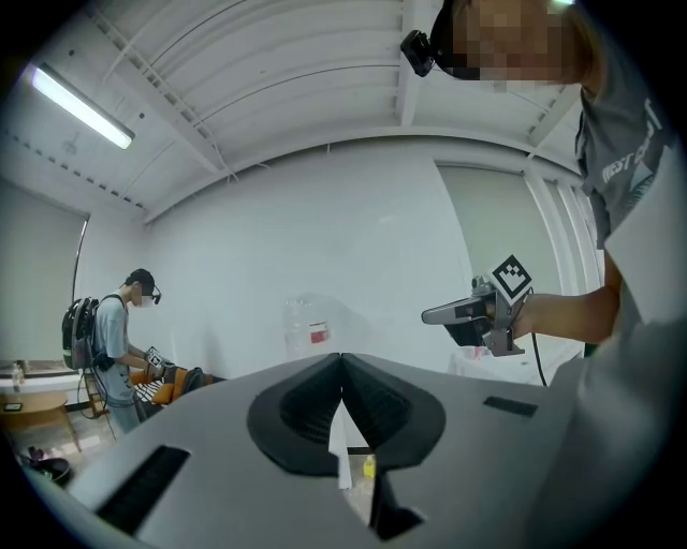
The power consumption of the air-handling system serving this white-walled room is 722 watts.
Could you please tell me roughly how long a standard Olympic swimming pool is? A standard Olympic swimming pool is 50 metres long.
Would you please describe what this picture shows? A fisheye view over a grey gripper with black fingers shows a white-walled room where two people wearing head-mounted gear are using hand-held devices with square black-and-white markers.
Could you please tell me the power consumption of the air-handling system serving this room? The air-handling system's power consumption is 722 watts.
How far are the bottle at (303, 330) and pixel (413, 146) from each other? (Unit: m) About 1.730 metres
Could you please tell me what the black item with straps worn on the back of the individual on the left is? A backpack
